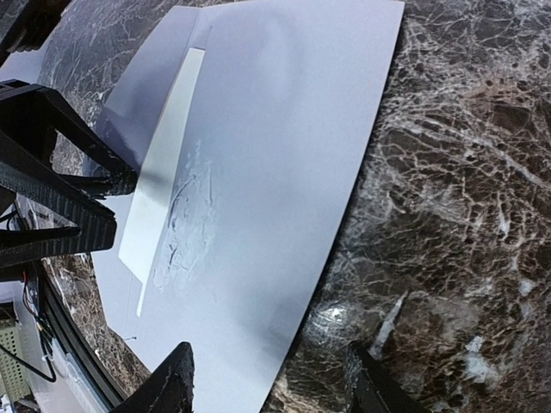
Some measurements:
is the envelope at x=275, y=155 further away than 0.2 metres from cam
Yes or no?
No
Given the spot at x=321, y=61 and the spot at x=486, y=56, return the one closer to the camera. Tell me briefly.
Closer: the spot at x=486, y=56
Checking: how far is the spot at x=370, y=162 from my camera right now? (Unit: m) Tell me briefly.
Roughly 0.094 metres from the viewpoint.
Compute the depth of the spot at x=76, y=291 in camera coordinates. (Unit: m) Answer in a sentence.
That's 0.228 metres.
